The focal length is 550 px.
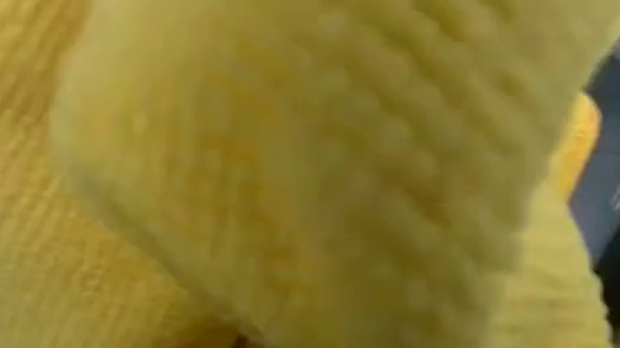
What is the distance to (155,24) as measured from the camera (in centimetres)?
6.0

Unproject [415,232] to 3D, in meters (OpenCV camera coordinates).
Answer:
(0.010, 0.006, 0.051)

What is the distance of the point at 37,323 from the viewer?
72 mm

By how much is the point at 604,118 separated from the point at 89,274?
0.15 meters

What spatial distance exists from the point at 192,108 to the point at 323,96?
15 millimetres

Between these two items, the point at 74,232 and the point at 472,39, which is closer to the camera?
the point at 472,39

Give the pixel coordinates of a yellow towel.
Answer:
[310,175]

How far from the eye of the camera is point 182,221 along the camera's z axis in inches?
2.41

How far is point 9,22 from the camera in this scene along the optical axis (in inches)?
2.59

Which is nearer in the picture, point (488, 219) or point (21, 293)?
point (488, 219)

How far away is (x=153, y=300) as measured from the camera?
0.228 feet

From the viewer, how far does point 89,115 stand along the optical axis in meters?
0.06

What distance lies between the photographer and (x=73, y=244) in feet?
0.23

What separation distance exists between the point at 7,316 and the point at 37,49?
3.5 centimetres

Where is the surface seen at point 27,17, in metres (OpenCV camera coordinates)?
(-0.032, -0.018, 0.066)

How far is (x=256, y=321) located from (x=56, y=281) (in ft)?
0.09

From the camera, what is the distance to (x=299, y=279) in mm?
58
